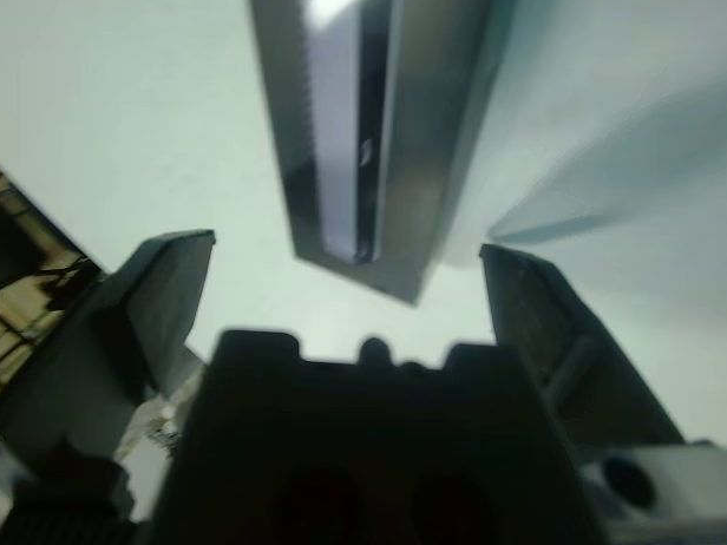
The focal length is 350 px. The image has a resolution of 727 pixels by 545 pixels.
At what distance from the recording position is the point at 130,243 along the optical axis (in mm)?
325

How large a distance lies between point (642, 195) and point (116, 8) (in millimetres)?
199

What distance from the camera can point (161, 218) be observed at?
251 mm

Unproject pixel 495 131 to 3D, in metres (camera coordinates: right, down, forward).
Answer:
(0.038, -0.041, 0.102)

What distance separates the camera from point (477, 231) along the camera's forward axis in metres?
0.13

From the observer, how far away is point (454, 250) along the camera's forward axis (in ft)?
0.46

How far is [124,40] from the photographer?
145mm

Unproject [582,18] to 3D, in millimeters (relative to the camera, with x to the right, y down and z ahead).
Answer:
(48, -56, 77)

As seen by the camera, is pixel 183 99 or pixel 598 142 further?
pixel 183 99

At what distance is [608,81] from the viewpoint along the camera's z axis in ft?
0.27

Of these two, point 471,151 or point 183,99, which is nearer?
point 471,151

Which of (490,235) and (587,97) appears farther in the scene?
(490,235)

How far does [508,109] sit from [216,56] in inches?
4.16

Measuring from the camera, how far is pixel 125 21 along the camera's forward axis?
0.14 metres

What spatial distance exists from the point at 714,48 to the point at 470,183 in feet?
0.20

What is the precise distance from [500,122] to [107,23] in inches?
6.56

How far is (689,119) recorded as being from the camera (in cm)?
8.0
